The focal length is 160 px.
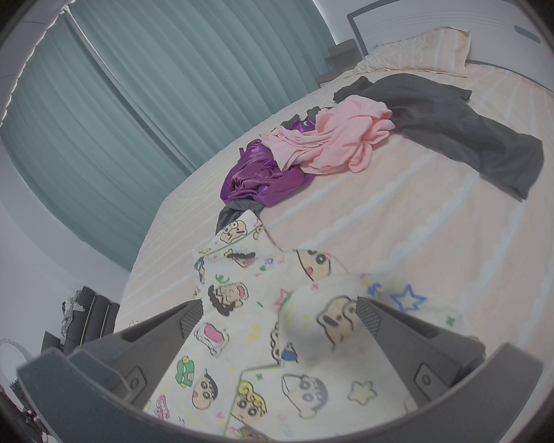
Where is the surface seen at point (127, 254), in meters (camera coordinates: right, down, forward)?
(-1.779, 0.391, 1.508)

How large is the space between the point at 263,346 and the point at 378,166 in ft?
0.95

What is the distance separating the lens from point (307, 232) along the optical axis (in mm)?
224

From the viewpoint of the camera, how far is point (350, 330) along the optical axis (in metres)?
0.12

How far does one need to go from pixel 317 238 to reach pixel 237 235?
13.7cm

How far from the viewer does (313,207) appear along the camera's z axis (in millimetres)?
248

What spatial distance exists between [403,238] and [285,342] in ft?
0.53

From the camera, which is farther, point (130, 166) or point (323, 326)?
point (130, 166)

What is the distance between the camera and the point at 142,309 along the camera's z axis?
1.057ft

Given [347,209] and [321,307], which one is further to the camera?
[347,209]

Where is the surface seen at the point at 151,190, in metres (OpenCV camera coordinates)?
(-1.160, -0.288, 1.271)

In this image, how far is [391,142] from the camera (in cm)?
24.2

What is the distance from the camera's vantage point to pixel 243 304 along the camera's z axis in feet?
0.59

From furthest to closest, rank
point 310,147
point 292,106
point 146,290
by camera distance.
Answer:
point 292,106 → point 146,290 → point 310,147

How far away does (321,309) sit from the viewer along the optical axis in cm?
13.6

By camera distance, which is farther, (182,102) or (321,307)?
(182,102)

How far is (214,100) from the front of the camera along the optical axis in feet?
3.43

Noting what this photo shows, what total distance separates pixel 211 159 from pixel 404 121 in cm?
104.6

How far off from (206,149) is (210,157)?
0.08 m

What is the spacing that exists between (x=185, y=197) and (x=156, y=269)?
0.41 m

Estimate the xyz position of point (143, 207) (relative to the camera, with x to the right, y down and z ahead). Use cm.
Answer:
(-131.1, -14.0, 132.2)

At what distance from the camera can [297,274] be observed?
0.17 meters

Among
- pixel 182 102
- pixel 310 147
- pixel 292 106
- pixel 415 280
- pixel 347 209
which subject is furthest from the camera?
pixel 182 102
